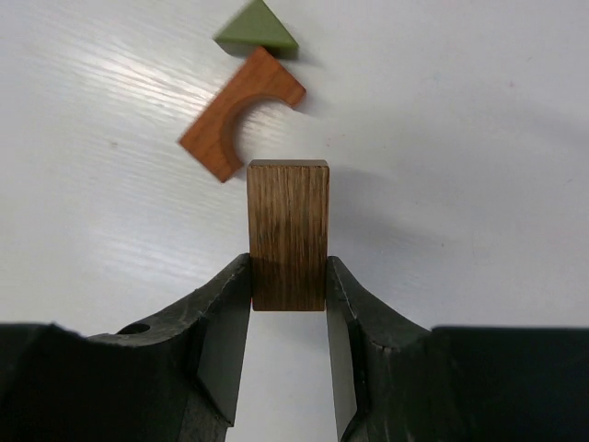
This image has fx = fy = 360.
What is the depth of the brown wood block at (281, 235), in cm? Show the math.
True size ≈ 2.9 cm
Opposite edges: (249, 235), (327, 235)
Size in pixels = 327 - 249 = 78 px
Distance from the camera = focal length · true size / size in pixels = 360 · 2.9 / 78 = 13.4 cm
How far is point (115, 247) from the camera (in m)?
0.206
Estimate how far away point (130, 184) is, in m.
0.198
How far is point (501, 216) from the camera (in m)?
0.204
